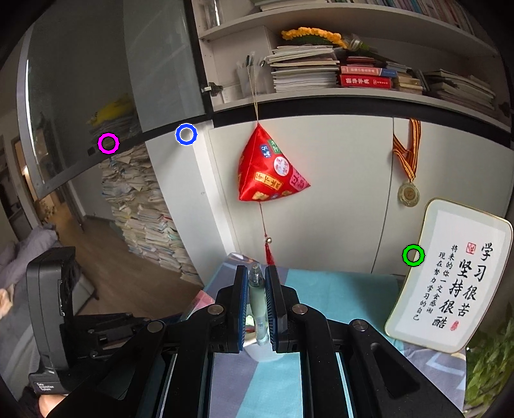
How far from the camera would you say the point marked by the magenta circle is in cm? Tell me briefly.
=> It's roughly 29.3 cm from the lens.
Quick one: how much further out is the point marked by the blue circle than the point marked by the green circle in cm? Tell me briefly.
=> Close to 28.9 cm.
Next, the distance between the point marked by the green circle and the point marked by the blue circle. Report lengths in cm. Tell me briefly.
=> Straight line: 60.4 cm.
